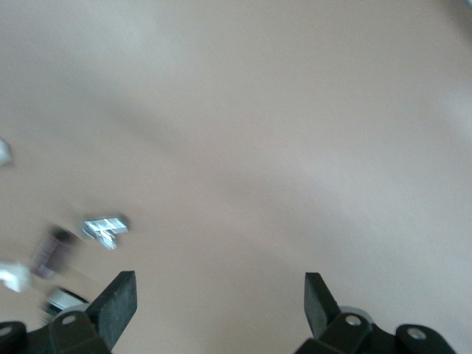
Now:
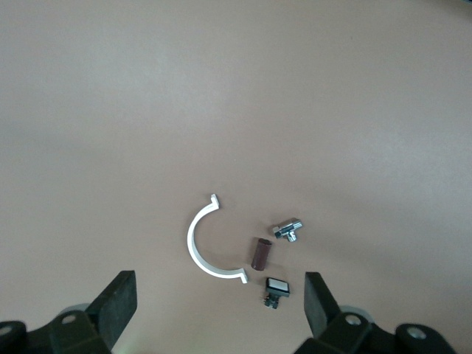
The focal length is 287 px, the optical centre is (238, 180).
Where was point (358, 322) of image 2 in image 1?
on the gripper
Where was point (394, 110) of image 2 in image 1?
[307, 104]
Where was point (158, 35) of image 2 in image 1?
out of view
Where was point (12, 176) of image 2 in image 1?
out of view
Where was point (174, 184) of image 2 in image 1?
out of view
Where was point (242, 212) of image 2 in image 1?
[42, 180]
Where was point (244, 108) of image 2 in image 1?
[81, 16]
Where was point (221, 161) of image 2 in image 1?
[23, 91]
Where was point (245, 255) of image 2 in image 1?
[33, 247]
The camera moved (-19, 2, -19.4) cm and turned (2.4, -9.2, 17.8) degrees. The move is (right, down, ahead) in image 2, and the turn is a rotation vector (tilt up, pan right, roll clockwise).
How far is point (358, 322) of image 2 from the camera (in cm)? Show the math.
Same point in image 1: it moves with the camera, so can't triangulate
Depth by eye: about 10.3 cm
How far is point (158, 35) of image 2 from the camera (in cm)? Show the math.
Same point in image 1: out of view, so can't triangulate
Depth by eye: about 54.9 cm
